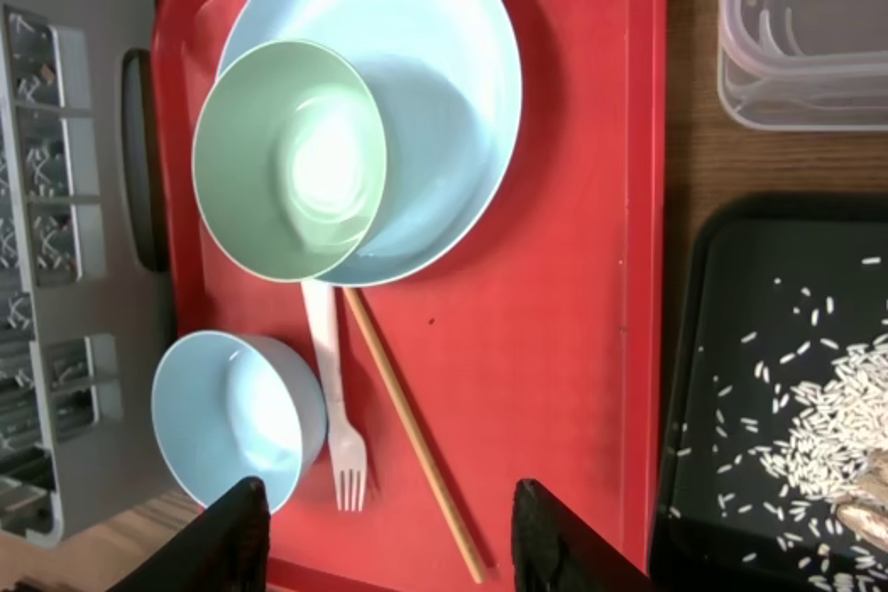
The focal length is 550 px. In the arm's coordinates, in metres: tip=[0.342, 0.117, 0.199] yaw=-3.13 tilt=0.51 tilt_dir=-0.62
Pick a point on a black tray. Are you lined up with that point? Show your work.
Black tray: pixel (797, 237)
Going straight down, the gripper lands at: (555, 321)
Error right in the image ≈ 0.100 m
Error up in the image ≈ 0.044 m
Image right, in the arm's axes = (cos(yaw), sin(yaw)) = (cos(-3.13), sin(-3.13)) = (-1.000, -0.012)
Image up, in the arm's axes = (-sin(yaw), cos(yaw)) = (0.012, -1.000)
Move = error right × image right + error up × image up = 0.100 × (-1.000, -0.012) + 0.044 × (0.012, -1.000) = (-0.099, -0.045) m
New position = tip + move = (0.342, 0.117) + (-0.099, -0.045) = (0.243, 0.072) m
Length of the move = √((-0.099)² + (-0.045)²) = 0.109 m
Lined up (within 0.02 m)? 0.109 ≥ 0.02, so no
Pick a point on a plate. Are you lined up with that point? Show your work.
Plate: pixel (430, 49)
Going straight down, the gripper lands at: (555, 321)
Error right in the image ≈ -0.067 m
Error up in the image ≈ 0.140 m
Image right, in the arm's axes = (cos(yaw), sin(yaw)) = (cos(-3.13), sin(-3.13)) = (-1.000, -0.012)
Image up, in the arm's axes = (-sin(yaw), cos(yaw)) = (0.012, -1.000)
Move = error right × image right + error up × image up = -0.067 × (-1.000, -0.012) + 0.140 × (0.012, -1.000) = (0.069, -0.139) m
New position = tip + move = (0.342, 0.117) + (0.069, -0.139) = (0.411, -0.022) m
Length of the move = √(0.069² + (-0.139)²) = 0.155 m
Lined up (within 0.02 m)? 0.155 ≥ 0.02, so no
